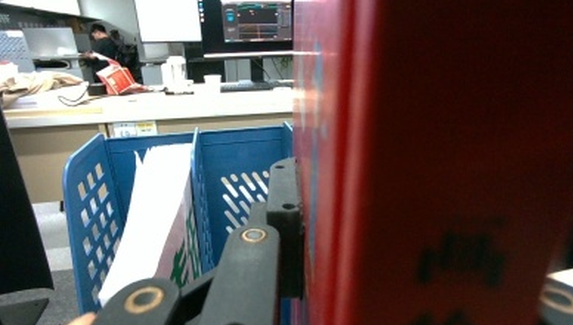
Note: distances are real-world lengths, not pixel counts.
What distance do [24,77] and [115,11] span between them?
12.074 feet

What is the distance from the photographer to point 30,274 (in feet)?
3.715

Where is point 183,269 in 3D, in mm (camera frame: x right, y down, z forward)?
(-56, 58, 174)

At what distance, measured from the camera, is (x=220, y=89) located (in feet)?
5.324

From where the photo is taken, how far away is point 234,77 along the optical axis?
457.2 cm

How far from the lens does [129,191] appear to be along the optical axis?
0.307 metres

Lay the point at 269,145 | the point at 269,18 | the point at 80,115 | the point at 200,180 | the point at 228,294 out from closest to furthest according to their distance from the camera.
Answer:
1. the point at 228,294
2. the point at 200,180
3. the point at 269,145
4. the point at 80,115
5. the point at 269,18

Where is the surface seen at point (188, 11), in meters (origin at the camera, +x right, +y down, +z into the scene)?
(-1.161, -1.791, 3.782)

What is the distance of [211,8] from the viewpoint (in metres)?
1.636

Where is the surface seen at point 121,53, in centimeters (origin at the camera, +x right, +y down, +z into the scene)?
(-226.6, -149.5, 440.4)

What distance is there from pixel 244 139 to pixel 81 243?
15.7 cm

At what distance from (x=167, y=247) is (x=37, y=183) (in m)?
1.577

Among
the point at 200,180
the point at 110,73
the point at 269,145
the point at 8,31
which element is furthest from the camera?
the point at 8,31

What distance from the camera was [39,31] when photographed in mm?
4106

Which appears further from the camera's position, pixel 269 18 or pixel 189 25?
pixel 189 25

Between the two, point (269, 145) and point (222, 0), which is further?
point (222, 0)

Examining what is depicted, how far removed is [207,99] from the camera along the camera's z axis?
4.721 ft

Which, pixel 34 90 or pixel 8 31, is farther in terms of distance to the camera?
pixel 8 31

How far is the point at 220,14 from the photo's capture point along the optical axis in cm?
165.5

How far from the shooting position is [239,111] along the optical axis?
139.6 cm

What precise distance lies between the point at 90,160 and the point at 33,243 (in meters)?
1.140

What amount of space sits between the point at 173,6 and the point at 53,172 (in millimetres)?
3060

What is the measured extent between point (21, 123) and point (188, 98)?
0.638 metres
